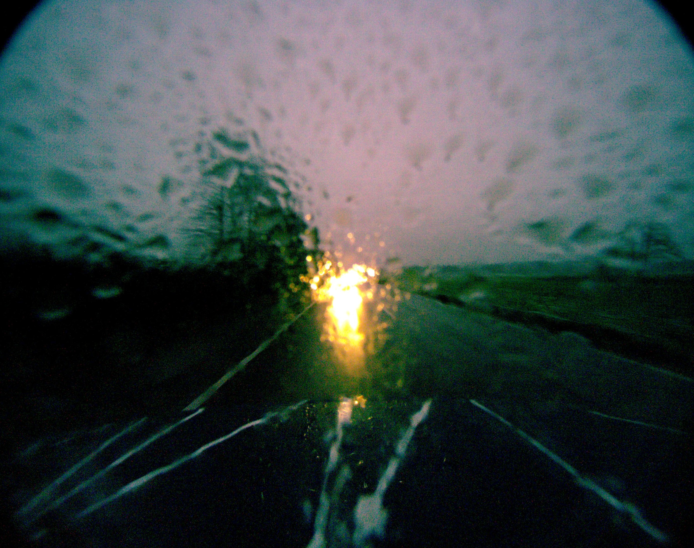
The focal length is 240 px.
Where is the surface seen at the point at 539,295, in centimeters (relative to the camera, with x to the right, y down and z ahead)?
(2081, 201, 2647)

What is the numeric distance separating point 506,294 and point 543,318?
54.5 ft

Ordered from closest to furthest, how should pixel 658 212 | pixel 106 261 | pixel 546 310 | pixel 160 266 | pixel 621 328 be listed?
pixel 658 212 < pixel 106 261 < pixel 621 328 < pixel 546 310 < pixel 160 266

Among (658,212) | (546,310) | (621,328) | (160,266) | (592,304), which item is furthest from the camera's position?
(160,266)

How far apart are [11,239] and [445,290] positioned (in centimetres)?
3447

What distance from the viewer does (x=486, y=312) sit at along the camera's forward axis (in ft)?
34.9

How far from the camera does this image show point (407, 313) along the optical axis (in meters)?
10.2

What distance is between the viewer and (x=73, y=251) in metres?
6.96

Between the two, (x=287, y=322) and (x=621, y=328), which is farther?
(x=621, y=328)

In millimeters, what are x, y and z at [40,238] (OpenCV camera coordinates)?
(-8149, -1014, 6445)

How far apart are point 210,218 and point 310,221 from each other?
2998 centimetres

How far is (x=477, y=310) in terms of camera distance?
11.3 m

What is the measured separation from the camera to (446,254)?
2.67 m

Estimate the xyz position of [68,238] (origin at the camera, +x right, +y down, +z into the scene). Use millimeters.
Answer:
(-7135, -974, 6209)

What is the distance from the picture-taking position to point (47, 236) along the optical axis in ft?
23.2

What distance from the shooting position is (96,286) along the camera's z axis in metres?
6.66

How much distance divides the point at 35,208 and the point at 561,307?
26.6m

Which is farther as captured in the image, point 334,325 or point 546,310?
point 546,310

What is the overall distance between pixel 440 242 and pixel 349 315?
7.64 m

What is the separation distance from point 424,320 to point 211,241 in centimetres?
2289

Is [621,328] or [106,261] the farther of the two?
[621,328]

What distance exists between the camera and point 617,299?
73.2ft

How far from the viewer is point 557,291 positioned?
1254 inches
